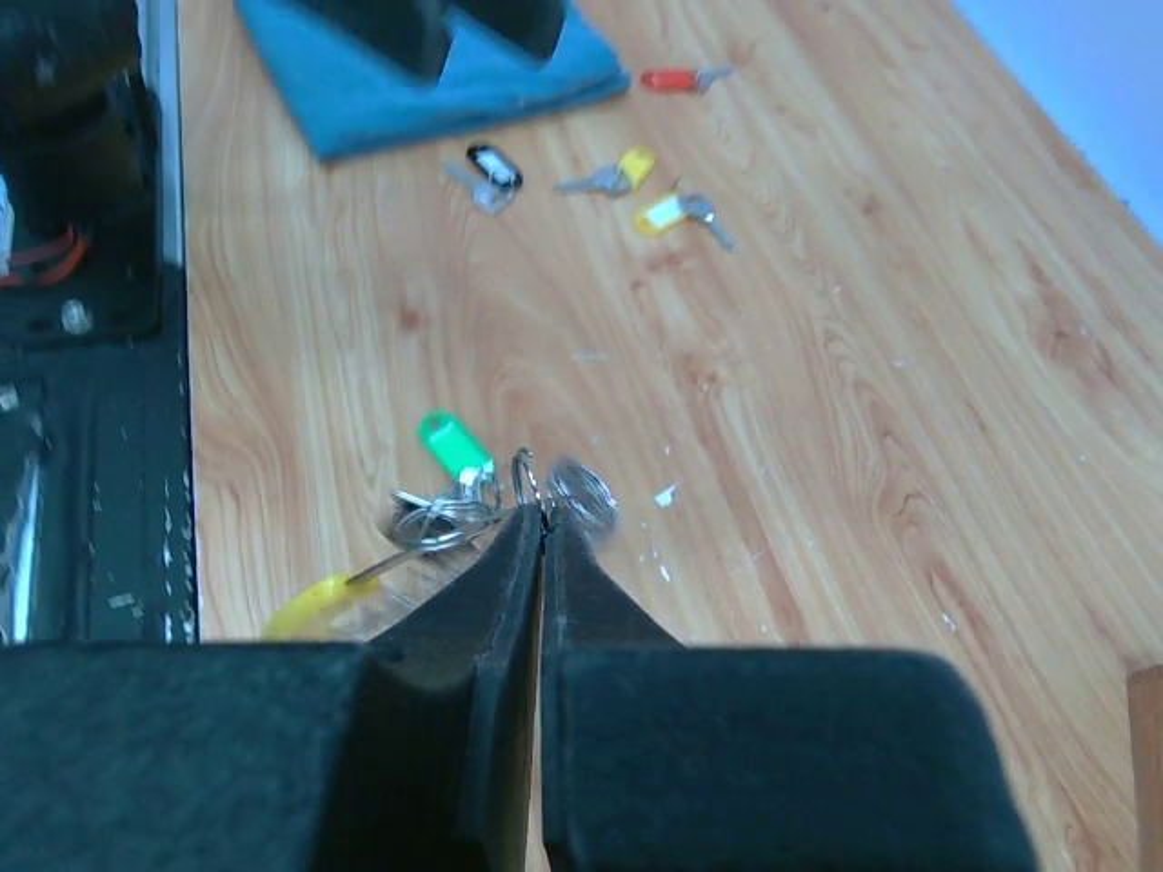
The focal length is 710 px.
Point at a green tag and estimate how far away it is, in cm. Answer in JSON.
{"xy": [446, 436], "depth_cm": 36.4}
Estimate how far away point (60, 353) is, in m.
0.352
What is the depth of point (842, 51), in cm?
62.7
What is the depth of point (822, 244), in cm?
49.3
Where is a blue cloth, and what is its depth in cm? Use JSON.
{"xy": [353, 100], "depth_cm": 46.2}
